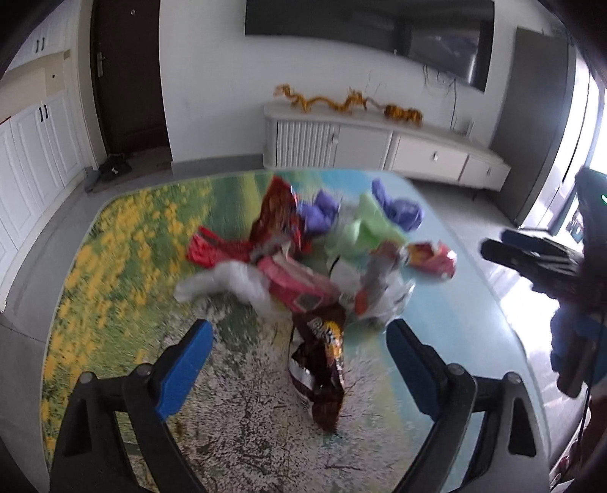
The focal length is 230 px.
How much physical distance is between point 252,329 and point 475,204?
1842 millimetres

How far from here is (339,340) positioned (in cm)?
16.4

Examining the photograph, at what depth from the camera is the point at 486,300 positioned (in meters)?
0.225

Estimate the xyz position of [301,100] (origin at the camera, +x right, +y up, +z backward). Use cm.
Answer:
(0.4, 76.6, -96.9)

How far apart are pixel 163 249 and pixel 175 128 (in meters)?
1.247

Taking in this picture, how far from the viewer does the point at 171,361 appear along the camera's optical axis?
73mm

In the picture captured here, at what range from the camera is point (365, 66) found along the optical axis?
3.046 ft

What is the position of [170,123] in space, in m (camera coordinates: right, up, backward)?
(-0.766, 0.776, -1.049)

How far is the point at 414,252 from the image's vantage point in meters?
0.248

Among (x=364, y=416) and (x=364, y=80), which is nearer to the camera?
(x=364, y=416)

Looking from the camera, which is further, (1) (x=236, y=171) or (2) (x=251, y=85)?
(1) (x=236, y=171)

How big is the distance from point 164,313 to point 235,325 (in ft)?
0.246

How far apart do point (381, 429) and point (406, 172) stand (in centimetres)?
134.7

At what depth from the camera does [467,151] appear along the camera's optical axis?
107.4 cm

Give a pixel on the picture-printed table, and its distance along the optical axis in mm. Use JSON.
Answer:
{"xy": [114, 266], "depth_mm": 226}

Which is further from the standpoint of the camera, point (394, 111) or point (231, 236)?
point (394, 111)

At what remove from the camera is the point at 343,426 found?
5.56 inches

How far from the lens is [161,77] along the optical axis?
822 mm

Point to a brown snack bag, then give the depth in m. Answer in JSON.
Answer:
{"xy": [323, 364], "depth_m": 0.153}
